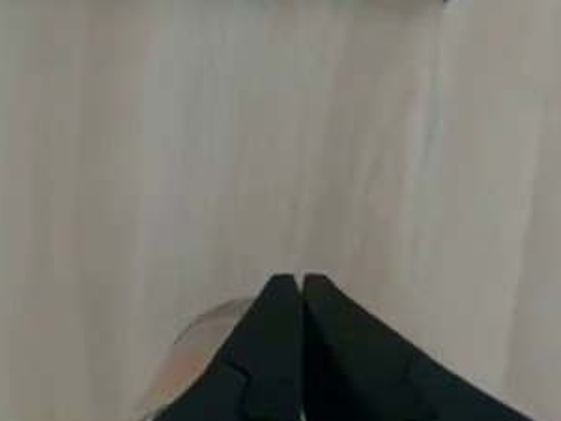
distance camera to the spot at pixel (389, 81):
19.0 centimetres
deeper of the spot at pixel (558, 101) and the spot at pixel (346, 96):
the spot at pixel (558, 101)
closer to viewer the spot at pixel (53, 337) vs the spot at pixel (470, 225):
the spot at pixel (53, 337)
